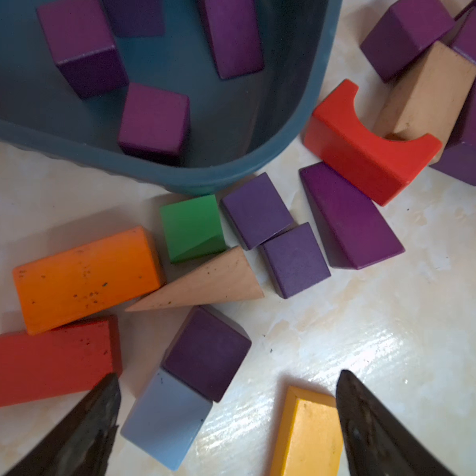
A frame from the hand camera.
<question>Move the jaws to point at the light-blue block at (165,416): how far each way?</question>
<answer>2.6 cm left; 3.1 cm down</answer>
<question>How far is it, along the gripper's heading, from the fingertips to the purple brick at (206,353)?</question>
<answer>2.2 cm</answer>
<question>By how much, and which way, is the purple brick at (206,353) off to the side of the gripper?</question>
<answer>0.9 cm left</answer>
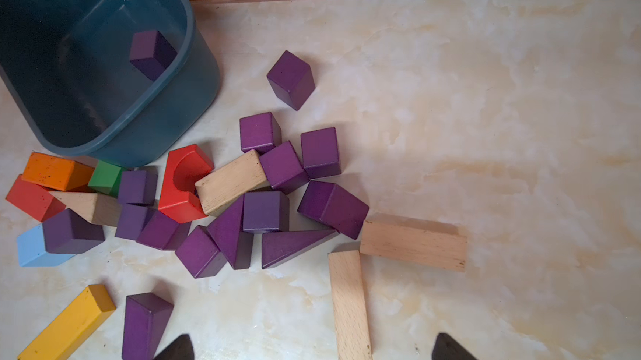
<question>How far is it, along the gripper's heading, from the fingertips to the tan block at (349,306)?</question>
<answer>7.3 cm</answer>
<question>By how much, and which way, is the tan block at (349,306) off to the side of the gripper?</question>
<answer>2.9 cm right</answer>
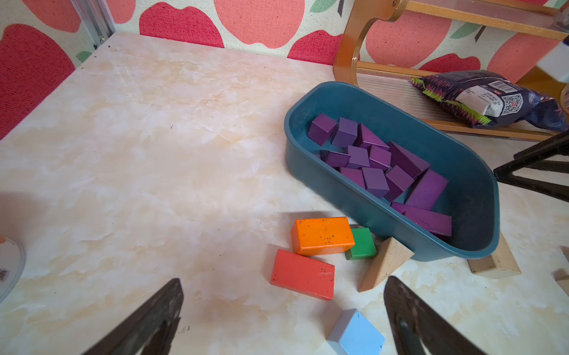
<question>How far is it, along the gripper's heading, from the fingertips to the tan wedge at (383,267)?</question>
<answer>7.2 cm</answer>
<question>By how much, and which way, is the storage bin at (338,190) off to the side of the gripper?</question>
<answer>6.3 cm right</answer>
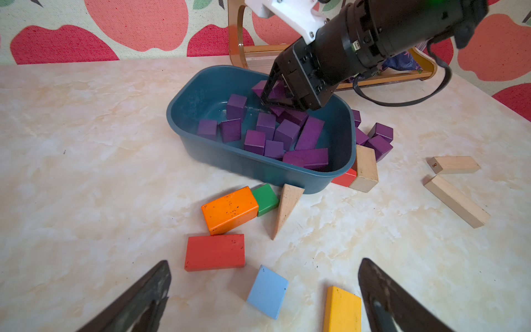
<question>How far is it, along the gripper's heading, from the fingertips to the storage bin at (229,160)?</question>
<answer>15.1 cm</answer>
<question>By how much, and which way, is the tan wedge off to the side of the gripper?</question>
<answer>2.6 cm right</answer>
